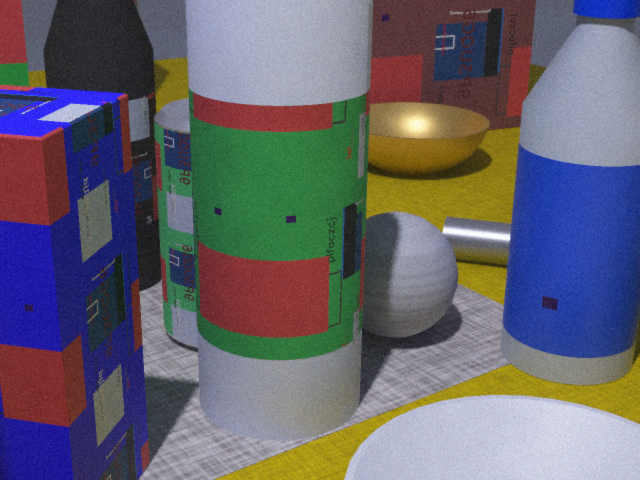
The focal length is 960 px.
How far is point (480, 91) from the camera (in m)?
0.907
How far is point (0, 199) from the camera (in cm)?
30.2
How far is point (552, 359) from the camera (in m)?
0.472
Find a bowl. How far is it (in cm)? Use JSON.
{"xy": [422, 126], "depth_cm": 85.4}
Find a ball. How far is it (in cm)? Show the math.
Location: (406, 275)
Edge pixels: (408, 335), (412, 215)
Apparent span = sqrt((412 - 408)^2 + (335 - 215)^2) = 120 px
Physical span ≈ 6.2 cm
Distance from the camera = focal length * physical span / apparent span = 960 * 6.2 / 120 = 49.6 cm
